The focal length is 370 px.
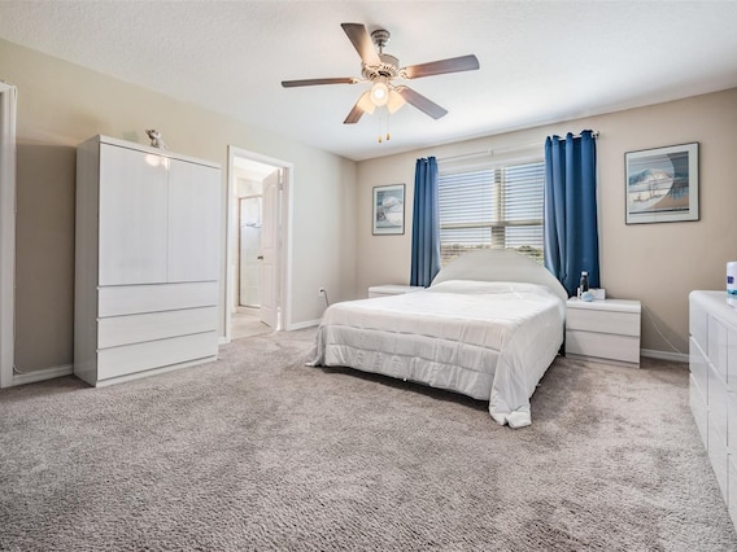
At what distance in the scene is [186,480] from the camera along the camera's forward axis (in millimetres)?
1515

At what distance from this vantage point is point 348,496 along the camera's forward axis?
141 centimetres

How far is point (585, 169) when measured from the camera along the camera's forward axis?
3.80 meters

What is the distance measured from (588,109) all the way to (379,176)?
277cm

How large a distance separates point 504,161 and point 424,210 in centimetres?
114

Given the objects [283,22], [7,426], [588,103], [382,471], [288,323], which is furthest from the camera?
[288,323]

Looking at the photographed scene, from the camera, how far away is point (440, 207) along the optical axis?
16.4 ft

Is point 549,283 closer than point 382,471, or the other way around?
point 382,471

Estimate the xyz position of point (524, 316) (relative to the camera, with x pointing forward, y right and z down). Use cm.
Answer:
(251, 107, 28)

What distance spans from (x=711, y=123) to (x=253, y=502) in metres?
4.58

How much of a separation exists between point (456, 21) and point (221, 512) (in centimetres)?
293

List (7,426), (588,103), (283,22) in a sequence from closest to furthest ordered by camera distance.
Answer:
(7,426) → (283,22) → (588,103)

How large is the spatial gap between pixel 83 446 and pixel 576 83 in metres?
4.26

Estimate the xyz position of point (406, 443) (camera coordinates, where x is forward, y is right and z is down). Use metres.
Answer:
(1.83, 0.19, 0.83)

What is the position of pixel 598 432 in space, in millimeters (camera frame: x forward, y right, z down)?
(1952, 1226, 832)

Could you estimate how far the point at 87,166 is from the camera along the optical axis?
2.79 m

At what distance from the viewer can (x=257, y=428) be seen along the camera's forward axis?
1989 mm

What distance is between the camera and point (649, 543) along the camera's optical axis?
1170 mm

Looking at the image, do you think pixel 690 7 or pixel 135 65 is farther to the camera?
pixel 135 65

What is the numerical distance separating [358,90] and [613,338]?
318cm

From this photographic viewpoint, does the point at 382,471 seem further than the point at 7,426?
No

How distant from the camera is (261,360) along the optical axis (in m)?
3.34

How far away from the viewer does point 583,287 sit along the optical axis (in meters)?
3.67
